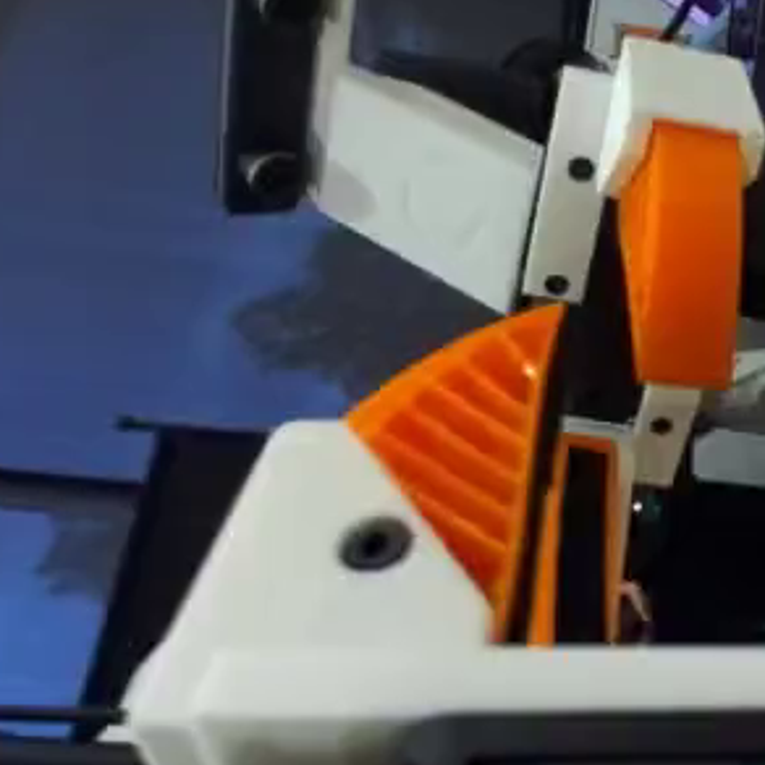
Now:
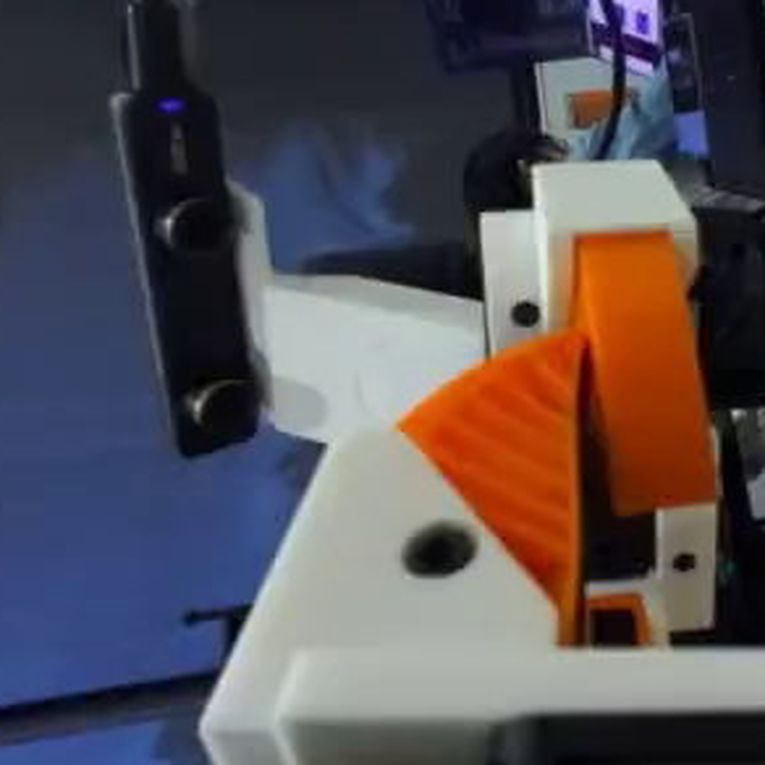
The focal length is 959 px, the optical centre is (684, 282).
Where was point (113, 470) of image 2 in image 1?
[83, 266]
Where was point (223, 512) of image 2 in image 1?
[180, 335]
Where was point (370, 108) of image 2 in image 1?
out of view
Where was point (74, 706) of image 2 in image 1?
out of view
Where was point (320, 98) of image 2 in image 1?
out of view
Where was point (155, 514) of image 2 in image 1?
[113, 319]
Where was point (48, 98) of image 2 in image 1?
out of view
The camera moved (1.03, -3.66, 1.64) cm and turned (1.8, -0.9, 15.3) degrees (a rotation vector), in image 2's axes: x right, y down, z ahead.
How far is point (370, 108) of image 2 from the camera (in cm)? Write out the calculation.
Same point in image 1: out of view, so can't triangulate
Depth by eye ≈ 233.9 cm
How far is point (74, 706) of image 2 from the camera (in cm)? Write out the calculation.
Same point in image 1: out of view, so can't triangulate
Depth by eye ≈ 182.5 cm
